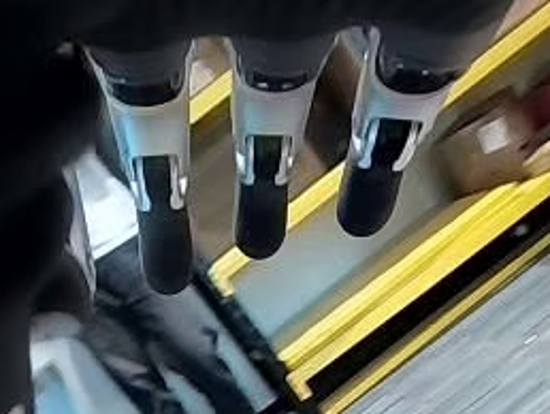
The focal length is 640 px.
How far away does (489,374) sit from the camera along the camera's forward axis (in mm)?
1493

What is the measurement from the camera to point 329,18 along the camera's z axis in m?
0.084

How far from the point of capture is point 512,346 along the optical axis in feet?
5.096

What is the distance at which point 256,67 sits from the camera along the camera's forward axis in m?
0.128

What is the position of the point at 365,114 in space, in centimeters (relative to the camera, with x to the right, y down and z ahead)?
(1.8, -1.8, 13.8)

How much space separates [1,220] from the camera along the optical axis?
0.211ft

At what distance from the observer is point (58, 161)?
2.64 inches

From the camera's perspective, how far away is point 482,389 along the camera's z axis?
1441 millimetres

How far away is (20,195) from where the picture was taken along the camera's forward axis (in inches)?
2.55

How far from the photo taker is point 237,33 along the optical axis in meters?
0.082
